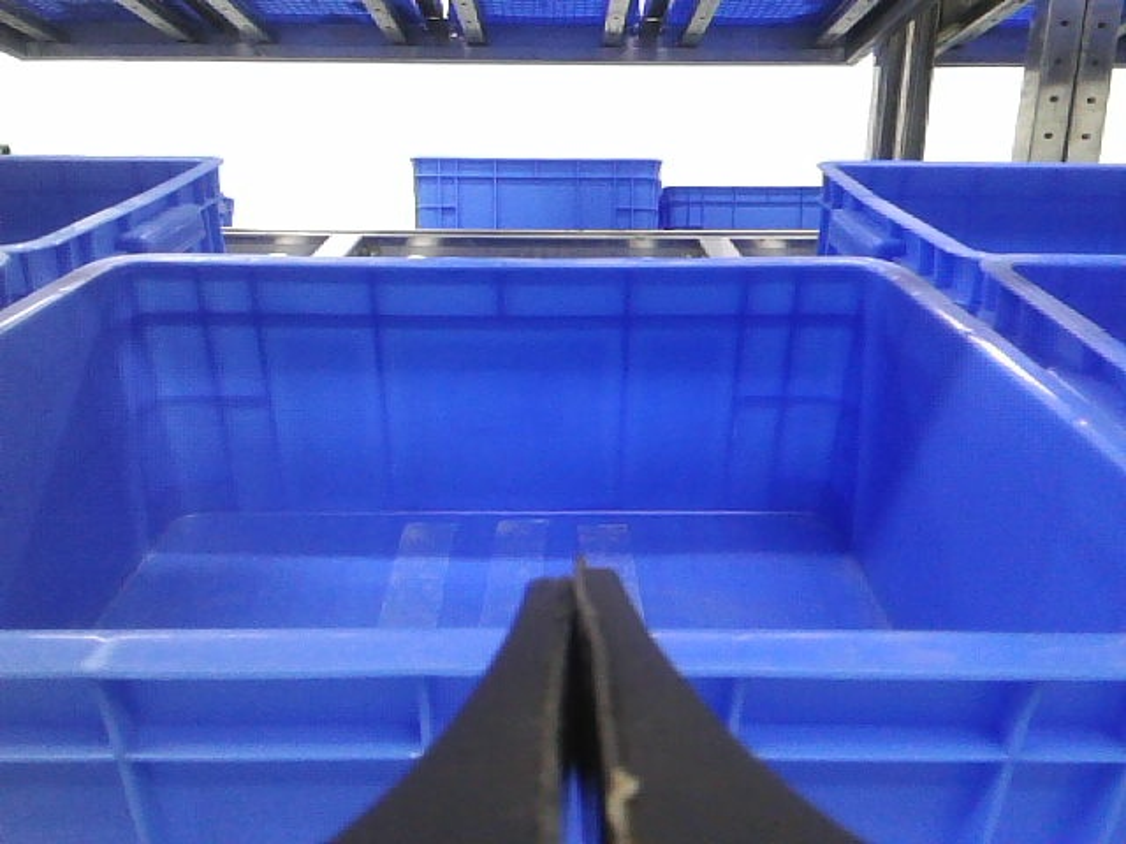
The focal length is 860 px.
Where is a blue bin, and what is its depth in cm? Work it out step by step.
Pixel: (460, 192)
Edge pixels: (415, 193), (658, 195)
Size in pixels = sqrt((658 - 415)^2 + (195 - 193)^2) = 243 px
Physical size: about 42.7 cm
Distance from the camera = focal length * physical size / size in pixels = 860 * 42.7 / 243 = 151.1 cm
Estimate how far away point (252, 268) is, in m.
0.467
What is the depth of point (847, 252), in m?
0.679
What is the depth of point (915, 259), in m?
0.561
